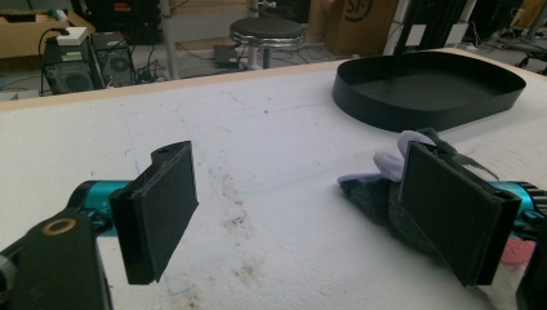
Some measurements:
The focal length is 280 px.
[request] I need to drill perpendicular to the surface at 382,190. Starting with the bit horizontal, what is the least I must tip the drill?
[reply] 38 degrees
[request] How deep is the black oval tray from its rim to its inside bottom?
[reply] 29 millimetres
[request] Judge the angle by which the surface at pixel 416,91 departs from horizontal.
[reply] 1 degree
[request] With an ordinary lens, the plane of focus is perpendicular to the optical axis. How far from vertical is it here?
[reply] 37 degrees
